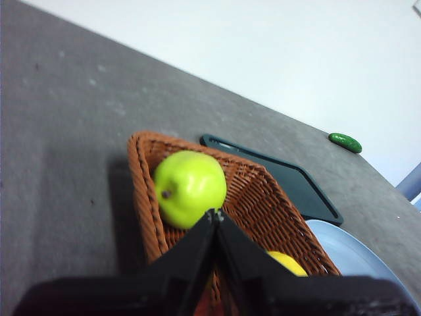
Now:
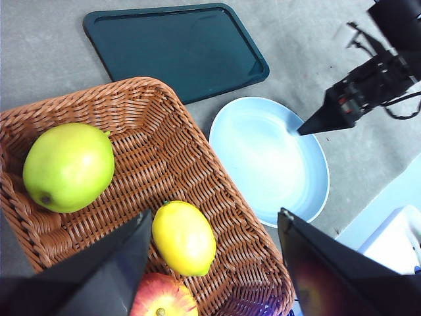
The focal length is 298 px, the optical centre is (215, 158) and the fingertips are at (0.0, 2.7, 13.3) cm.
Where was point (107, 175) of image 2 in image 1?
[220, 197]
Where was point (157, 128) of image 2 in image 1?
[251, 208]
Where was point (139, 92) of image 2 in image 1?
[245, 170]
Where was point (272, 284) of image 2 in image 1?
out of view
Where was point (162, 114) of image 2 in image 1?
[259, 194]
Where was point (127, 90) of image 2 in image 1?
[237, 164]
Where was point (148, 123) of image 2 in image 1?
[243, 202]
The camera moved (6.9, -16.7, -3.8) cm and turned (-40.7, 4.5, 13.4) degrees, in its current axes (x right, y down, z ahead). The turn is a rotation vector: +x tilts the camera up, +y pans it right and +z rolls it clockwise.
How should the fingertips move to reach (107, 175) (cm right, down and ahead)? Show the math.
Same point in image 1: (220, 197)
Lens distortion: small
Without the rotation = (220, 197) rotated by (40.7, -4.5, -13.4) degrees = (176, -35)
Disparity in y = -35 − 175 = -210 px
Pixels from centre = -35 − 158 = -193 px
Depth = (focal length × move down − pixels from centre × move ahead) / disparity = (298 × (-16.7) − (-193) × (-3.8)) / (-210) = (-4976.6 − 733.4) / (-210) = -5710 / (-210) = 27.2 cm
Right of the camera = (x − centre x) × depth / focal length = (107 − 215) × 27.2 / 298 = -9.9 cm
Down from the camera = (y − centre y) × depth / focal length = (175 − 158) × 27.2 / 298 = 1.6 cm
Offset = (right, down, depth) − fingertips = (-9.9, 1.6, 27.2) − (0.0, 2.7, 13.3) = (-9.9, -1.1, 13.9) cm
Would the fingertips close on that exact spot? no
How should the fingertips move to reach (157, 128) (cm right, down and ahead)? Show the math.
Same point in image 1: (251, 208)
Lens distortion: small
Without the rotation = (251, 208) rotated by (40.7, -4.5, -13.4) degrees = (214, -29)
Disparity in y = -29 − 128 = -157 px
Pixels from centre = -29 − 158 = -187 px
Depth = (focal length × move down − pixels from centre × move ahead) / disparity = (298 × (-16.7) − (-187) × (-3.8)) / (-157) = (-4976.6 − 710.6) / (-157) = -5687.2 / (-157) = 36.2 cm
Right of the camera = (x − centre x) × depth / focal length = (157 − 215) × 36.2 / 298 = -7.0 cm
Down from the camera = (y − centre y) × depth / focal length = (128 − 158) × 36.2 / 298 = -3.6 cm
Offset = (right, down, depth) − fingertips = (-7.0, -3.6, 36.2) − (0.0, 2.7, 13.3) = (-7.0, -6.3, 22.9) cm
Would the fingertips close on that exact spot? no
